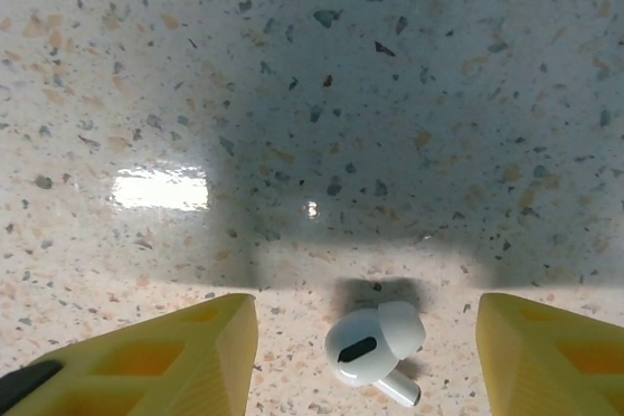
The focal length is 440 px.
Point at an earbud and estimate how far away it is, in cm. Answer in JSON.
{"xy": [366, 343], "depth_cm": 9.6}
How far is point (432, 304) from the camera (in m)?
0.103
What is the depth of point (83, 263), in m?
0.101
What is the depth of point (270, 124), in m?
0.087
